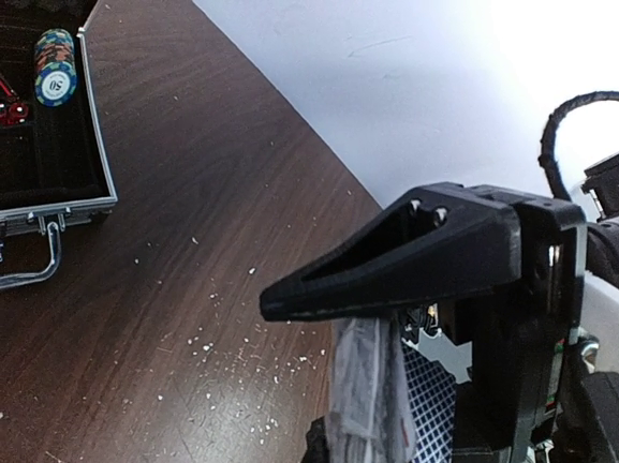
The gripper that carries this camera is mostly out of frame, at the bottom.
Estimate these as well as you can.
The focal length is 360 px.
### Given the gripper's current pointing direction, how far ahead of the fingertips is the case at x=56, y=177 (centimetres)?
Roughly 14.2cm ahead of the tips.

